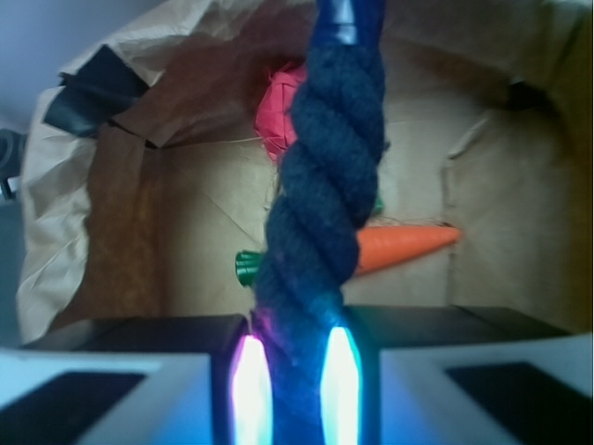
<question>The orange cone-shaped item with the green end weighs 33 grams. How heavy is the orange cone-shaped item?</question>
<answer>It weighs 33 grams.</answer>
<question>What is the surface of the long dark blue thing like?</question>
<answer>Fuzzy and twisted in a spiral</answer>
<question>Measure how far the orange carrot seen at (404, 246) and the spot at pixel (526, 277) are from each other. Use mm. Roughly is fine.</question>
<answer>~74 mm</answer>
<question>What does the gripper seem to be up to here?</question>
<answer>Picking up or holding a rope</answer>
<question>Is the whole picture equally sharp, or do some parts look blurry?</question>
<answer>No, the picture is somewhat soft, and the parts nearest the camera at the bottom are blurry.</answer>
